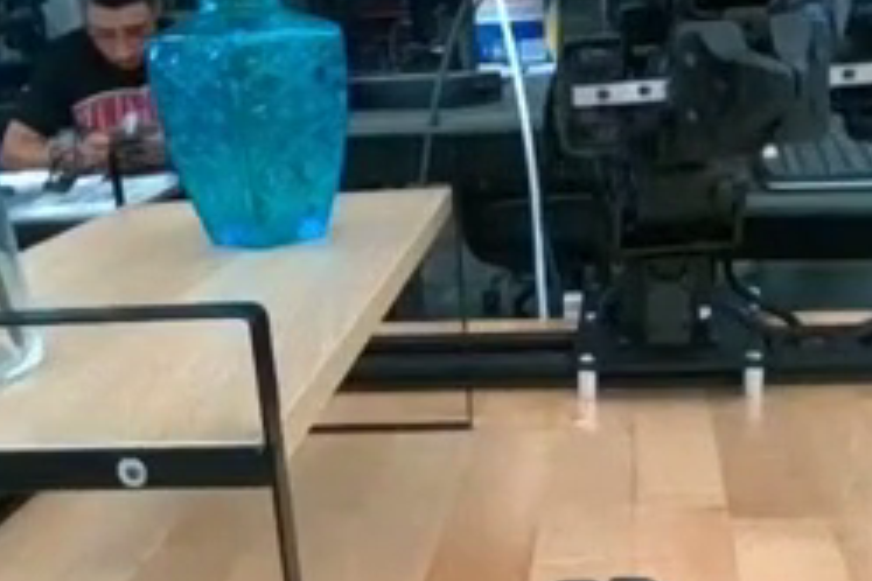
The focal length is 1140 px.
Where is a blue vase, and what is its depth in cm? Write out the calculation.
Location: (246, 64)
Edge pixels: (157, 101), (346, 89)
Apparent size = √((346 − 157)² + (101 − 89)²) = 189 px
Real size ≈ 8.3 cm
Distance from the camera = focal length × real size / apparent size = 1140 × 8.3 / 189 = 50.1 cm
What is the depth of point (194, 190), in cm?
51.6
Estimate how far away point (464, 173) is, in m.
1.071
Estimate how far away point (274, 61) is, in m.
0.478
